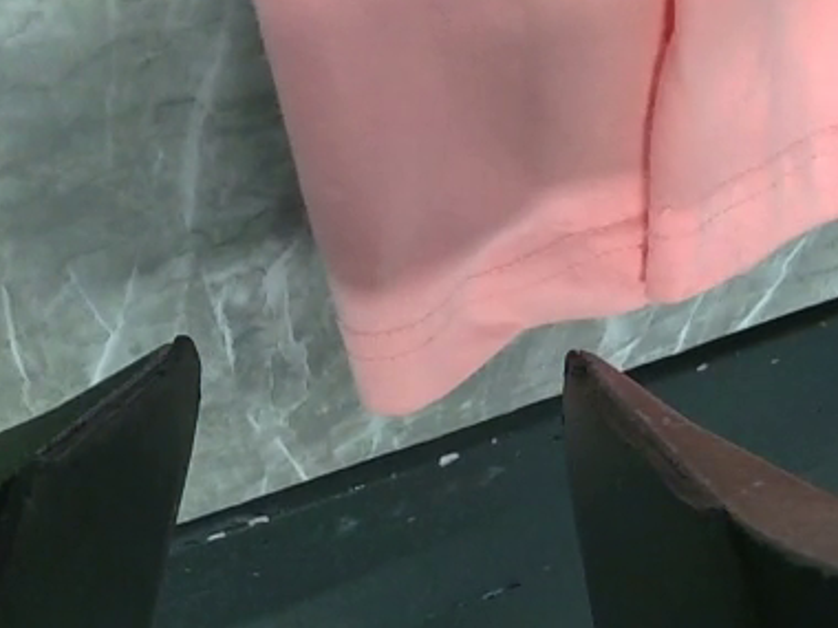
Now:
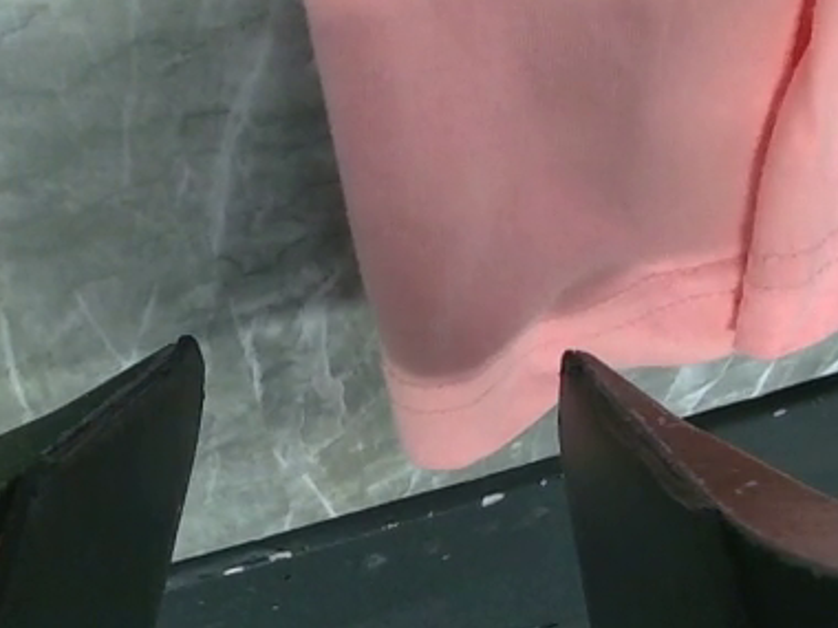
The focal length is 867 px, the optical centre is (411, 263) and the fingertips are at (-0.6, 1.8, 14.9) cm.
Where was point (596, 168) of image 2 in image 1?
[508, 137]
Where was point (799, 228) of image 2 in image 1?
[686, 183]
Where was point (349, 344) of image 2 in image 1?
[309, 310]
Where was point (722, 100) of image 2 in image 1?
[608, 74]
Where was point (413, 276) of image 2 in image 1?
[359, 235]
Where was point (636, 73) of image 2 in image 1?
[532, 54]
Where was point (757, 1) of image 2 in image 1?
out of view
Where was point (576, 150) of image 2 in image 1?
[489, 122]
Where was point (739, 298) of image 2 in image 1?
[646, 251]
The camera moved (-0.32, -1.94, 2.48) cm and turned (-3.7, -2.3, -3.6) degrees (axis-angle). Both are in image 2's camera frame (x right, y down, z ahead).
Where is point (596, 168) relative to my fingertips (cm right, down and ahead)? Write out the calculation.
Match in image 1: (508, 137)
Lens distortion: small
Without the rotation = (508, 137) rotated by (3.7, 2.3, 3.6) degrees = (554, 86)
Shift in y = 86 - 168 = -82 px
Pixels from centre = 86 - 263 = -177 px
Depth = (focal length * move down - pixels from centre * move ahead) / shift = (867 * (-1.94) - (-177) * 2.48) / (-82) = (-1681.98 - (-438.96)) / (-82) = -1243.02 / (-82) = 15.2 cm
Right of the camera = (x - centre x) * depth / focal length = (596 - 411) * 15.2 / 867 = 3.2 cm
Down from the camera = (y - centre y) * depth / focal length = (168 - 263) * 15.2 / 867 = -1.7 cm
From the fingertips = (right, down, depth) - fingertips = (3.2, -1.7, 15.2) - (-0.6, 1.8, 14.9) = (3.8, -3.5, 0.3) cm
Between the fingers? no
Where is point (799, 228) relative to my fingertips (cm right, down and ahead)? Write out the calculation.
Match in image 1: (686, 183)
Lens distortion: small
Without the rotation = (686, 183) rotated by (3.7, 2.3, 3.6) degrees = (733, 144)
Shift in y = 144 - 228 = -84 px
Pixels from centre = 144 - 263 = -119 px
Depth = (focal length * move down - pixels from centre * move ahead) / shift = (867 * (-1.94) - (-119) * 2.48) / (-84) = (-1681.98 - (-295.12)) / (-84) = -1386.86 / (-84) = 16.5 cm
Right of the camera = (x - centre x) * depth / focal length = (799 - 411) * 16.5 / 867 = 7.4 cm
Down from the camera = (y - centre y) * depth / focal length = (228 - 263) * 16.5 / 867 = -0.7 cm
From the fingertips = (right, down, depth) - fingertips = (7.4, -0.7, 16.5) - (-0.6, 1.8, 14.9) = (8.0, -2.5, 1.6) cm
Between the fingers? no
